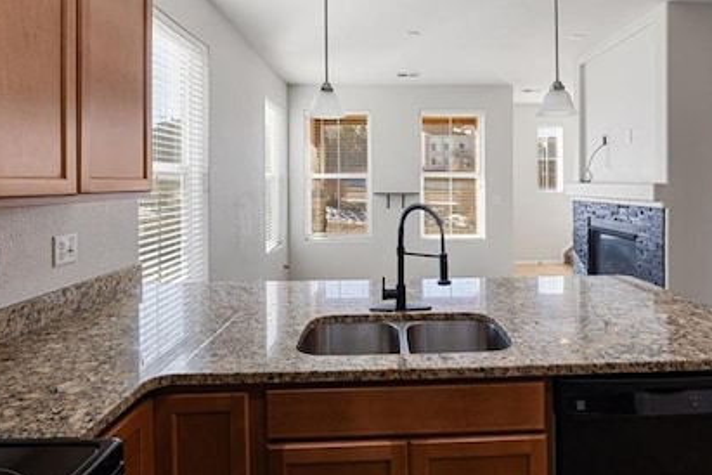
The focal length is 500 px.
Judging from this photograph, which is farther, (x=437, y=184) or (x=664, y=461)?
(x=437, y=184)

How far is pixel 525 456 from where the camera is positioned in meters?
1.35

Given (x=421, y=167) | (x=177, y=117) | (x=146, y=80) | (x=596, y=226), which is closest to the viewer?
(x=146, y=80)

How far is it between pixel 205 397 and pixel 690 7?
4.06m

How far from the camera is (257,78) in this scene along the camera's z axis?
4805mm

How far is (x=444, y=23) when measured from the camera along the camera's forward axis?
382 centimetres

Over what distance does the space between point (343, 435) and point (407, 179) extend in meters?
5.36

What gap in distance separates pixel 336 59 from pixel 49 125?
407 centimetres

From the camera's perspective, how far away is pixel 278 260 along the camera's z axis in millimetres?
5960

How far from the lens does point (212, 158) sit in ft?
11.6

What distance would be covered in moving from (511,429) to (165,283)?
6.37 ft

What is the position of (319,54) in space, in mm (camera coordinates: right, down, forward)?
(-360, -1874, 4935)

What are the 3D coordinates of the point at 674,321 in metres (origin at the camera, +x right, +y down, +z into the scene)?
(1.09, 0.28, 1.65)

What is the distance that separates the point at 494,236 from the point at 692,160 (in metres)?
3.24

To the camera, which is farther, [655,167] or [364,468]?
[655,167]

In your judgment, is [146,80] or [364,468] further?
[146,80]

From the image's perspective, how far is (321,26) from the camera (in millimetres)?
4002

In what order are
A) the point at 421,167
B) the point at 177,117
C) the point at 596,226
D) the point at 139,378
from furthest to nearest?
the point at 421,167 → the point at 596,226 → the point at 177,117 → the point at 139,378

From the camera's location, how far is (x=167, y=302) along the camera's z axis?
214 centimetres

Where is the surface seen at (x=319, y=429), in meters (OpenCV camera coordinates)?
(-0.09, 0.49, 1.37)

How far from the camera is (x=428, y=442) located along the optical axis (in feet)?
4.43

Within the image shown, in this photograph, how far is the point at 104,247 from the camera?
7.31 ft

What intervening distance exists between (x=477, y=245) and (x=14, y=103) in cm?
591
